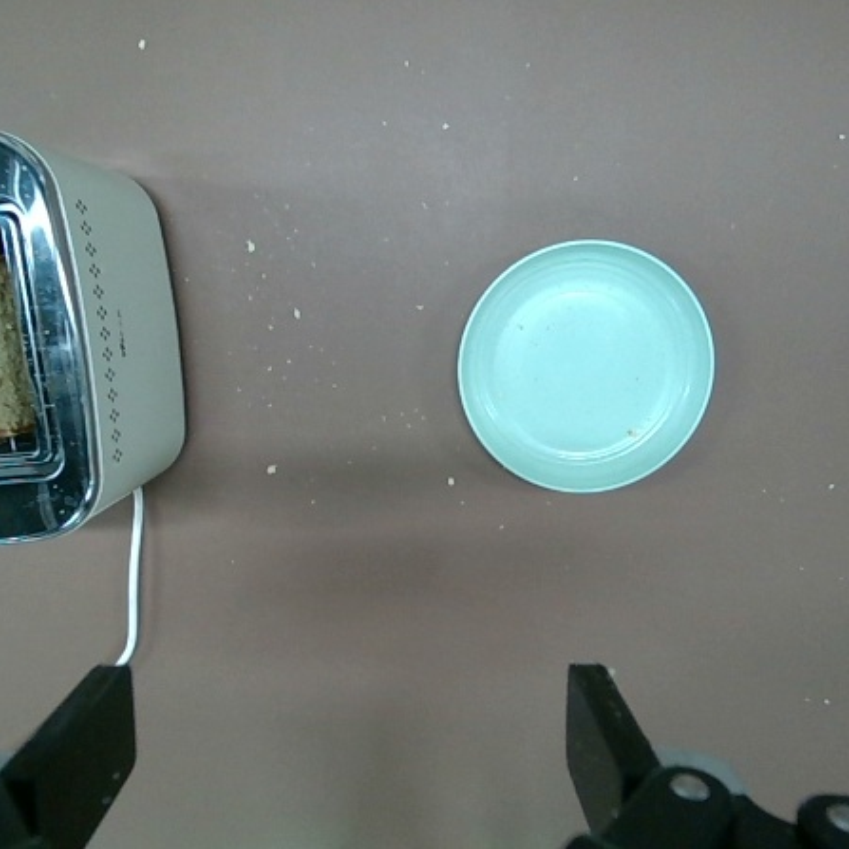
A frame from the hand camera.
1. For a two-finger grasp, how wide is the blue plate @ (585, 365)?
0.197 meters.
2. How much distance separates the camera from the blue plate @ (585, 365)?
0.587 meters.
